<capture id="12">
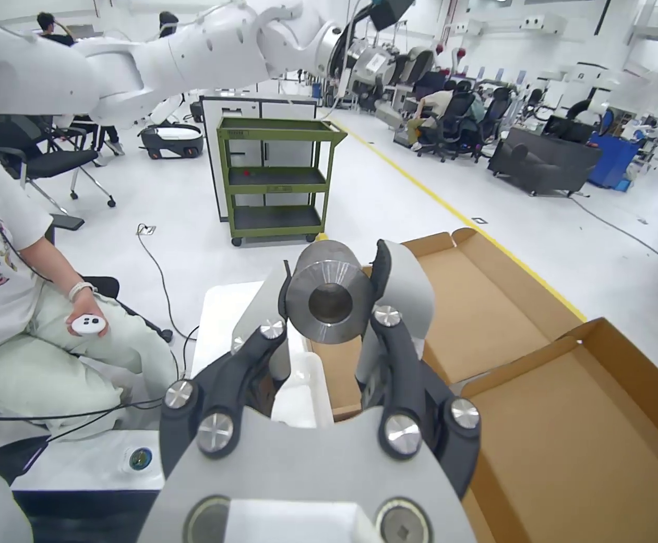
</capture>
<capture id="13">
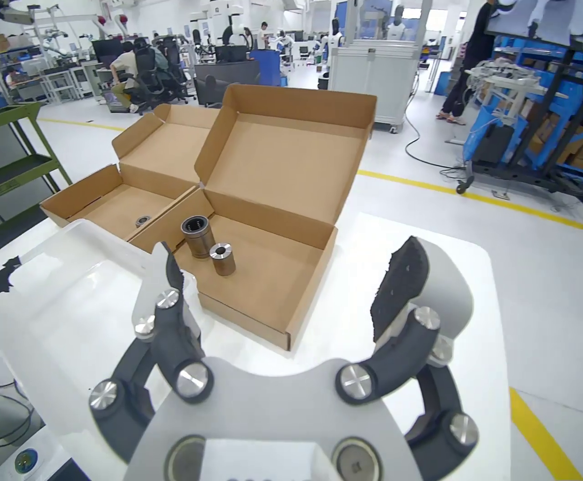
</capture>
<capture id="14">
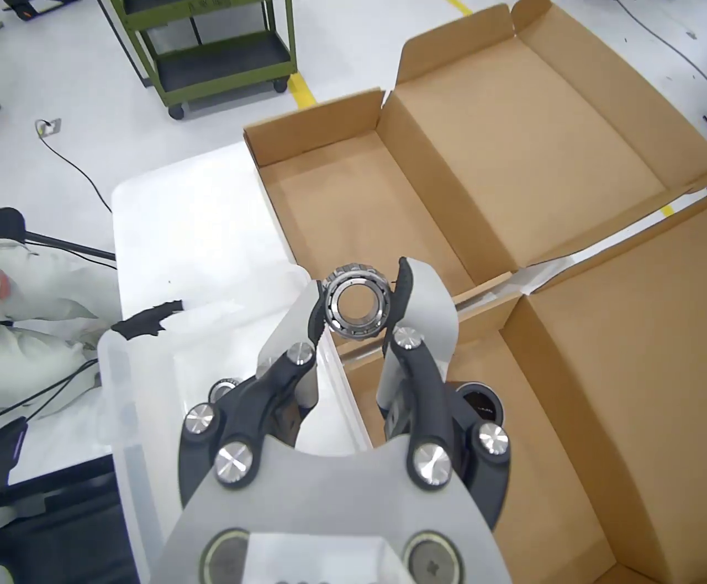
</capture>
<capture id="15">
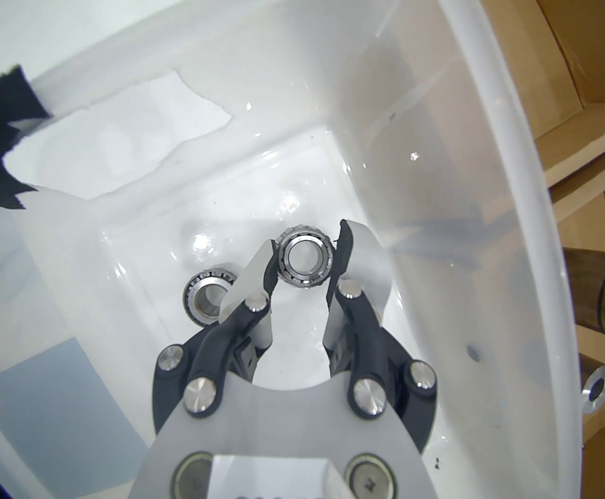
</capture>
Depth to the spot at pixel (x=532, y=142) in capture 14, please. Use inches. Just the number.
12.1
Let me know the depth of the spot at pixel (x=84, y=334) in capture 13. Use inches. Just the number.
12.9
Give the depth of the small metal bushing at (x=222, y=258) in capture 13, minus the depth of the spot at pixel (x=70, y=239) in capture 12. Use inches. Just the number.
-49.2
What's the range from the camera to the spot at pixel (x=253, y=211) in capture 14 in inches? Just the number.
15.0
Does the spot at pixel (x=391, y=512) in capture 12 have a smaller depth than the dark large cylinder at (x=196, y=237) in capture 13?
yes
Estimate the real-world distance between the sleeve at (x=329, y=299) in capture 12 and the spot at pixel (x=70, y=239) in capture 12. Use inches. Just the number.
94.6
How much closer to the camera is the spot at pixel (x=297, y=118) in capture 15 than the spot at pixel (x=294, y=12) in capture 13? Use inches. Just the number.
176.5
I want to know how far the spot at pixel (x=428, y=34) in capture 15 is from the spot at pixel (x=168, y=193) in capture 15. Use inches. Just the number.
5.9
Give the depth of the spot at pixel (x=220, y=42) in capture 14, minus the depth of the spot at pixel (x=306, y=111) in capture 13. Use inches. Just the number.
32.6
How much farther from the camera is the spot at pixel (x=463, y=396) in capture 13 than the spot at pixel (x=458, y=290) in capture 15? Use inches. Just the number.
5.9
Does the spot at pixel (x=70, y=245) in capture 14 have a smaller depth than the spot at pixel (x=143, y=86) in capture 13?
yes
